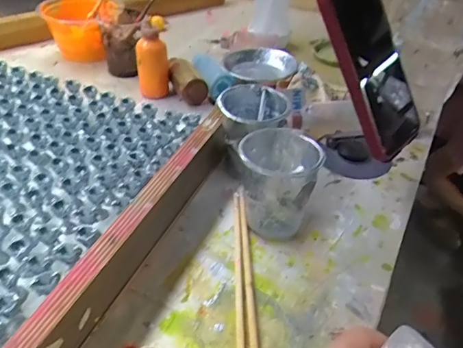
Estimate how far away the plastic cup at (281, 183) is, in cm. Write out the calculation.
Endpoints: (281, 127), (281, 240)
Physical size: about 9.4 cm
Apparent size = 240 - 127 = 113 px
Focal length: about 430 px
Depth = focal length * physical size / apparent size = 430 * 9.4 / 113 = 35.8 cm
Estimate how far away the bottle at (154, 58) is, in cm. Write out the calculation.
Endpoints: (147, 18), (154, 99)
Physical size: about 9.7 cm
Apparent size = sqrt((154 - 147)^2 + (99 - 18)^2) = 81 px
Depth = focal length * physical size / apparent size = 430 * 9.7 / 81 = 51.5 cm
